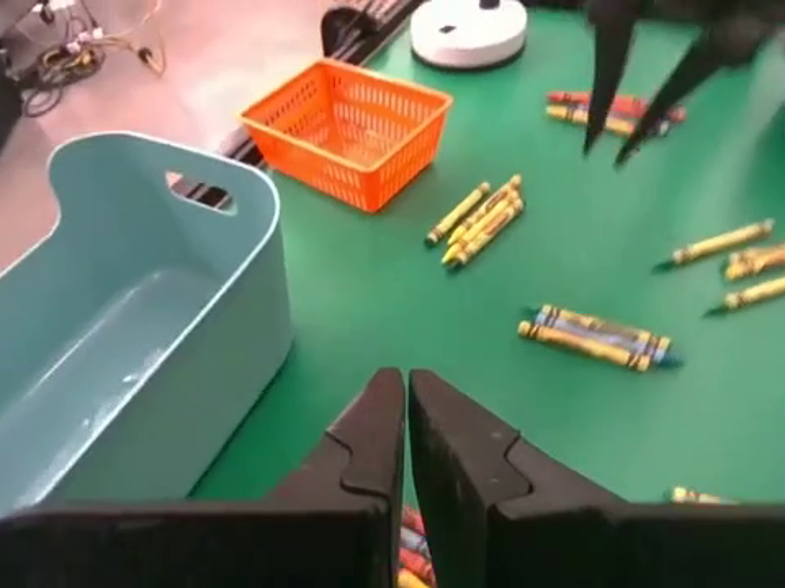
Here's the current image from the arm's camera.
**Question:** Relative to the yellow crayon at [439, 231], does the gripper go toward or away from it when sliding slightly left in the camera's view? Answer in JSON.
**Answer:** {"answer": "away from"}

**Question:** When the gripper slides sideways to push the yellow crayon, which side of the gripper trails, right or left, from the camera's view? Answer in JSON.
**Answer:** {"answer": "left"}

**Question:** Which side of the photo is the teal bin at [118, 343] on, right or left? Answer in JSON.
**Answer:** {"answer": "left"}

